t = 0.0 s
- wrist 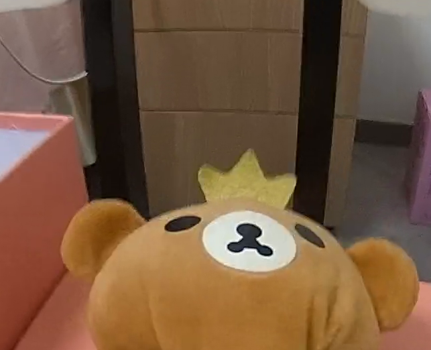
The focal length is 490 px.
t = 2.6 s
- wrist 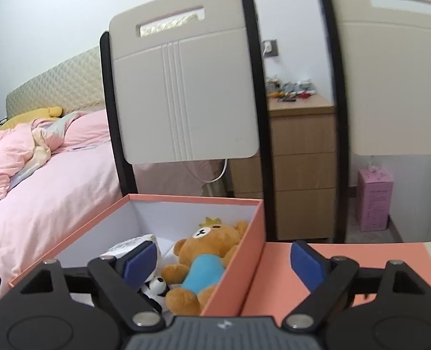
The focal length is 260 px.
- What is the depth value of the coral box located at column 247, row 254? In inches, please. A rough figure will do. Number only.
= 14
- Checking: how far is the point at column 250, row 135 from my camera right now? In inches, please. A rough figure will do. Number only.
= 18
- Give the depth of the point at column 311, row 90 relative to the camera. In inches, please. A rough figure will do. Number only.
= 46
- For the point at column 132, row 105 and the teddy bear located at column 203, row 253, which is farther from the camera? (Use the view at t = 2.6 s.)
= point at column 132, row 105
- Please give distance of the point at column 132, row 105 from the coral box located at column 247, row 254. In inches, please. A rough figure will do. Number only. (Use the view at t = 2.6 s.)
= 15
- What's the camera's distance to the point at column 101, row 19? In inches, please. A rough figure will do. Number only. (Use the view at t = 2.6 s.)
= 51
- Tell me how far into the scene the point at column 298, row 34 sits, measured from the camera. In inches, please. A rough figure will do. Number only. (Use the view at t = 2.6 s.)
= 43
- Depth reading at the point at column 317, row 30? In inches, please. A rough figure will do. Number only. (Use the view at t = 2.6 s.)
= 42
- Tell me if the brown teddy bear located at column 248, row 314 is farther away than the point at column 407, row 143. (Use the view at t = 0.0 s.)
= No
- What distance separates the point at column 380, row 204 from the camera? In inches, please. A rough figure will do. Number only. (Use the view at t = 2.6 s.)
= 39
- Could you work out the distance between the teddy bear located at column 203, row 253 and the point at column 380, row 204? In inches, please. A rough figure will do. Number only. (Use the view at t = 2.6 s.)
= 37
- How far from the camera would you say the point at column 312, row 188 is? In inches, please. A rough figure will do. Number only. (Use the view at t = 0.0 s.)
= 12
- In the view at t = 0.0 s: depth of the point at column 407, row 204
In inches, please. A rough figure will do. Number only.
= 42
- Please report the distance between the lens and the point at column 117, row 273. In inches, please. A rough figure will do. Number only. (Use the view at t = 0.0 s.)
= 6
